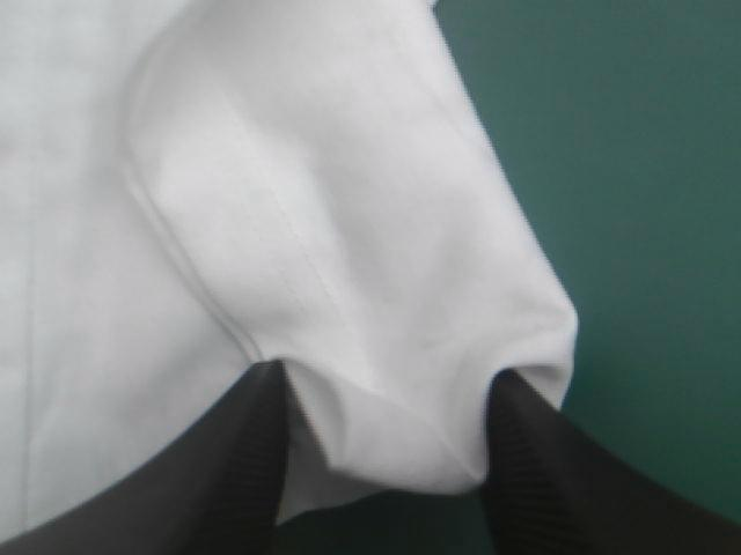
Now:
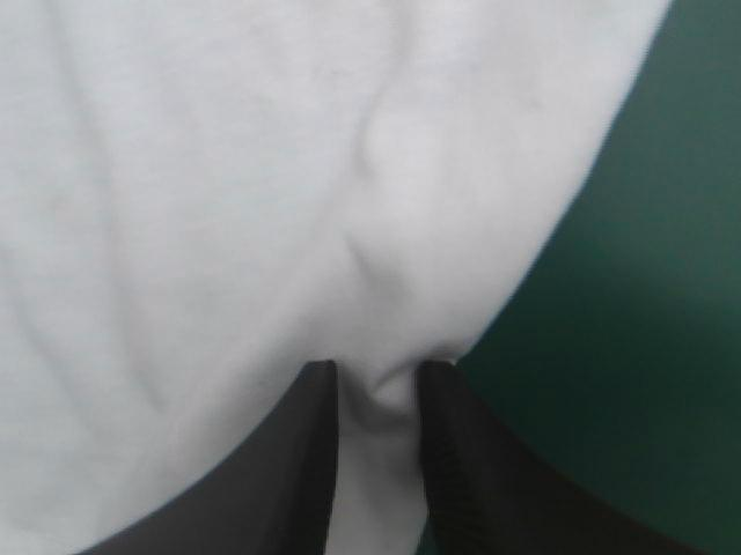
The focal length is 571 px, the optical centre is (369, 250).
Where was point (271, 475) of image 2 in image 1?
on the gripper
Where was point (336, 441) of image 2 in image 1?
on the gripper
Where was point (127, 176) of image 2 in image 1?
out of view
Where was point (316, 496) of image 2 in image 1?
on the gripper
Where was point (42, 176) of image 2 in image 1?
out of view
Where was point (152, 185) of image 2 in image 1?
out of view
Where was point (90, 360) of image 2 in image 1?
out of view
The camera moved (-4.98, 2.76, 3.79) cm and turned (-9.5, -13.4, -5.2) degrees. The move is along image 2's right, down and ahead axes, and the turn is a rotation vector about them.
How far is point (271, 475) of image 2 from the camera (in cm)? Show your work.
Same point in image 1: it moves with the camera, so can't triangulate
Depth ≈ 7.7 cm
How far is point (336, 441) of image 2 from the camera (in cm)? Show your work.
Same point in image 1: it moves with the camera, so can't triangulate
Depth ≈ 11.6 cm
